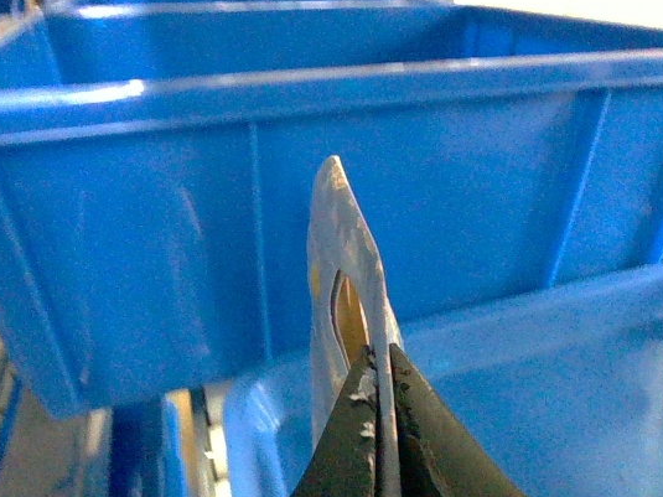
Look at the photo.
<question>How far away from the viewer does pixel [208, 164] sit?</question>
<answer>21.7 cm</answer>
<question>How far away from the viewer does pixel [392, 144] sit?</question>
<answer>24.4 cm</answer>
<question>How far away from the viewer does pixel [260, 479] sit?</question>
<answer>23.7 cm</answer>
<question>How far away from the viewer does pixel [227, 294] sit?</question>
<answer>25.6 cm</answer>
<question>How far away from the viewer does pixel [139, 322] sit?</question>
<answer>24.8 cm</answer>
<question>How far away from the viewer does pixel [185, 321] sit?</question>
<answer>25.7 cm</answer>
